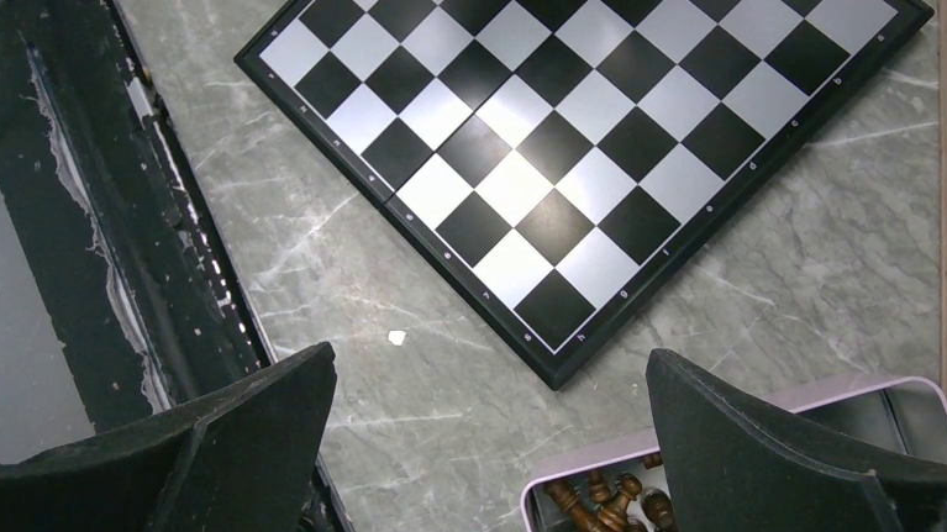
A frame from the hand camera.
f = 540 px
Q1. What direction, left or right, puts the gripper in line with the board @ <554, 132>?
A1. right

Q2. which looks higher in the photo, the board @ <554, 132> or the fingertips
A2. the board @ <554, 132>

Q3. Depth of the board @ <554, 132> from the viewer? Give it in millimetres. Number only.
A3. 295

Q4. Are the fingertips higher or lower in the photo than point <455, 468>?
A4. higher

